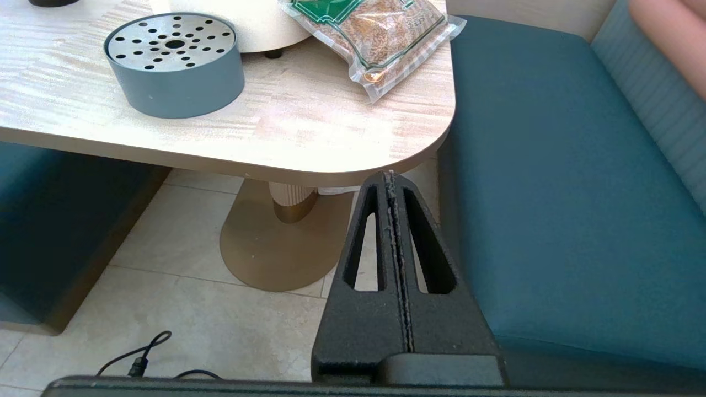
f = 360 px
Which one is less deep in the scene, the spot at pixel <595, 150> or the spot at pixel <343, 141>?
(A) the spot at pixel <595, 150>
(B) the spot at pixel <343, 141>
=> B
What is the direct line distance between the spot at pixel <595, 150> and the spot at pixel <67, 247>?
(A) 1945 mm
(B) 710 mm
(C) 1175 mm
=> C
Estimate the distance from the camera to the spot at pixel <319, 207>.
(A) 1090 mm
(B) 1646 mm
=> A
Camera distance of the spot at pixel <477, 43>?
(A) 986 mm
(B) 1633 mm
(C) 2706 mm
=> A
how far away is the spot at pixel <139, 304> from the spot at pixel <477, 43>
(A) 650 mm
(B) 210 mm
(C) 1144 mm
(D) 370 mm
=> C
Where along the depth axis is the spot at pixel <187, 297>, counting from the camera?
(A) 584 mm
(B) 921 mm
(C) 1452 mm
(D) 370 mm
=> B
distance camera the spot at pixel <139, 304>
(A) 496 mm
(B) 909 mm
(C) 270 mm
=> B
